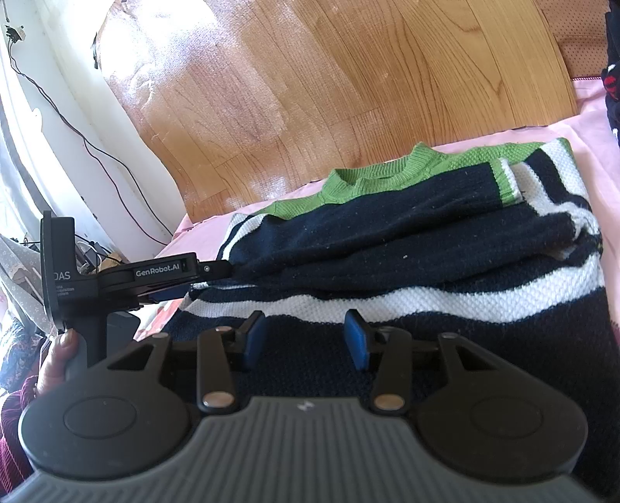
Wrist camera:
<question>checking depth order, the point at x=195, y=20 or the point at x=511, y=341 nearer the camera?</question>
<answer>the point at x=511, y=341</answer>
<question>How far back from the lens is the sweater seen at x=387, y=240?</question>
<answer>17.3 cm</answer>
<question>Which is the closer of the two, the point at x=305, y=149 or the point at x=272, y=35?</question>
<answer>the point at x=272, y=35</answer>
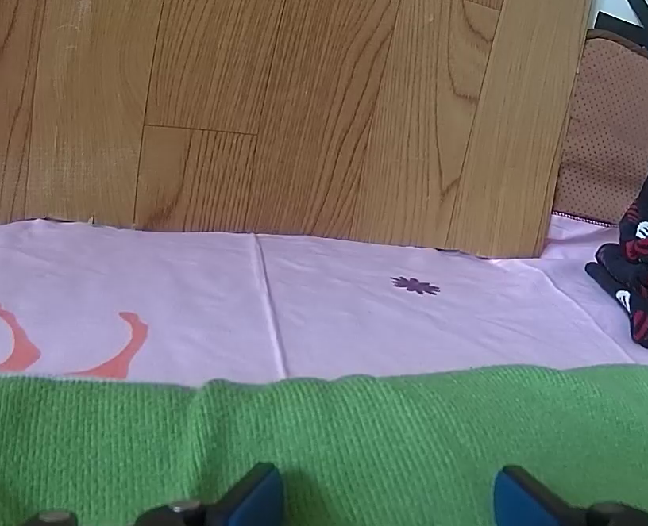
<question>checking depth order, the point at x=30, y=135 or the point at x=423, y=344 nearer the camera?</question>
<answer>the point at x=423, y=344</answer>
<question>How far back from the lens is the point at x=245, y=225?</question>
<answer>48.2 cm</answer>
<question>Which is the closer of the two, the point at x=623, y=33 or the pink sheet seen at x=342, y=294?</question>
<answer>the pink sheet seen at x=342, y=294</answer>
